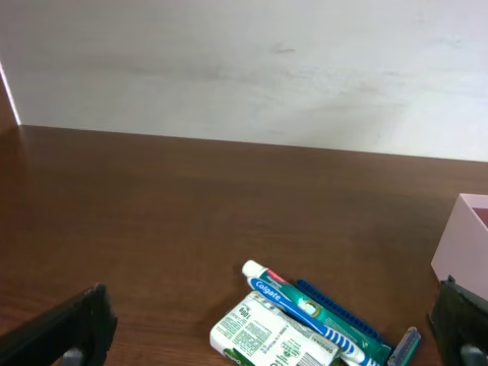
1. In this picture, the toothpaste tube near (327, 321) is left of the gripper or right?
Right, as far as I can tell.
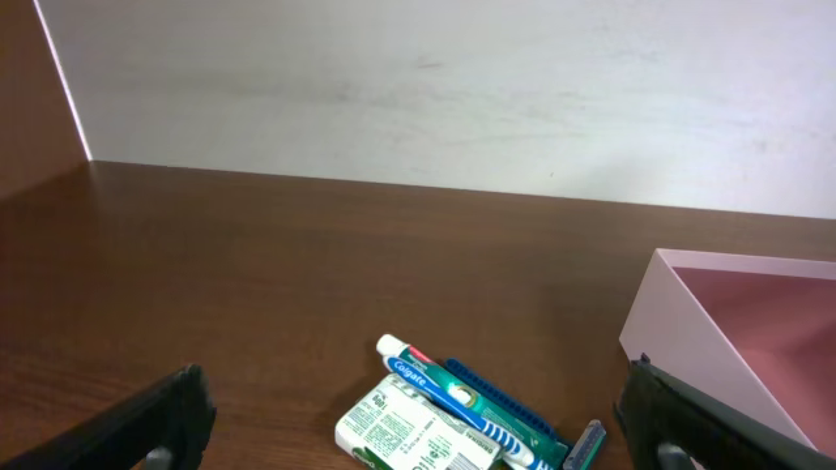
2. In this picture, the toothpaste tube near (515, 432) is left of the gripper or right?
Right, as far as I can tell.
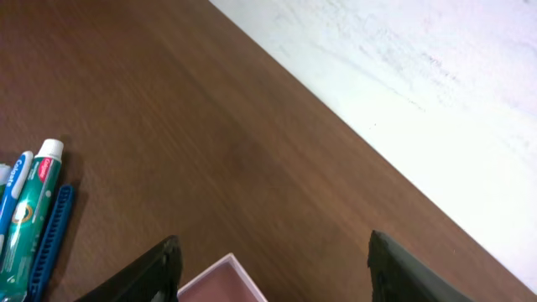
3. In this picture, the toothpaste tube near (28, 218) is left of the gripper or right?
Left, as far as I can tell.
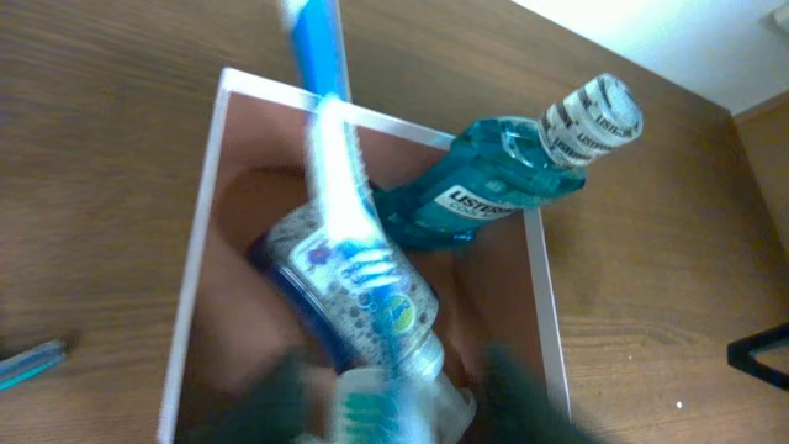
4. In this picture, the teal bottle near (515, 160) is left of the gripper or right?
Right, as far as I can tell.
